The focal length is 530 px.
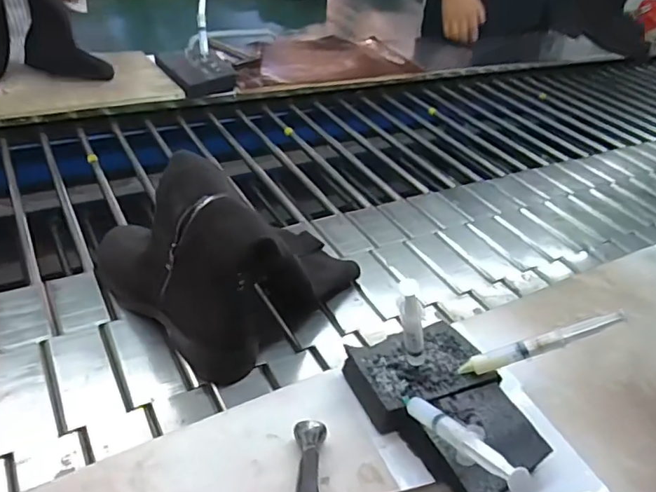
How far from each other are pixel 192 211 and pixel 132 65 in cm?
71.0

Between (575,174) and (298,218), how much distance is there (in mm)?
619

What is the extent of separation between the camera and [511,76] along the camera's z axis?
152.9cm

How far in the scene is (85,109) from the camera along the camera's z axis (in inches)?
37.10

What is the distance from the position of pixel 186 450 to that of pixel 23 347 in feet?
0.816

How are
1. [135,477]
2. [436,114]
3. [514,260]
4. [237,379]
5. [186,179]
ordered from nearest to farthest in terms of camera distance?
1. [135,477]
2. [186,179]
3. [237,379]
4. [514,260]
5. [436,114]

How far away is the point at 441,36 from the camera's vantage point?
1615 mm

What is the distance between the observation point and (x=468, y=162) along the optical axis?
1.098 metres

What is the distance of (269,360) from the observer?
59.8cm

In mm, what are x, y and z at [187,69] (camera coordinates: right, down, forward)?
(-285, -357, 1060)

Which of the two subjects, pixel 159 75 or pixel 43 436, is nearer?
pixel 43 436

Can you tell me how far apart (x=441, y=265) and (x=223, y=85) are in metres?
0.589

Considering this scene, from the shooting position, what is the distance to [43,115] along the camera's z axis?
92.5cm

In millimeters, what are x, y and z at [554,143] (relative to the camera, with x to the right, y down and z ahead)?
(518, -236, 1270)

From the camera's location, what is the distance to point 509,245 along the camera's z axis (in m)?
0.867

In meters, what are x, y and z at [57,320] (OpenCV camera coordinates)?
(-0.309, 0.085, 0.590)

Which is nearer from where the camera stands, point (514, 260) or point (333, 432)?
point (333, 432)

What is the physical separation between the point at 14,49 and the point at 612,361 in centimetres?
115.5

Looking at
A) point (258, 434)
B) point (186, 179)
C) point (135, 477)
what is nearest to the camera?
point (135, 477)

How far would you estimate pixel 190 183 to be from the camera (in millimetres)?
515

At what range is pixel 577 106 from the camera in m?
1.455

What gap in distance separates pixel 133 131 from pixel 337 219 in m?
0.442
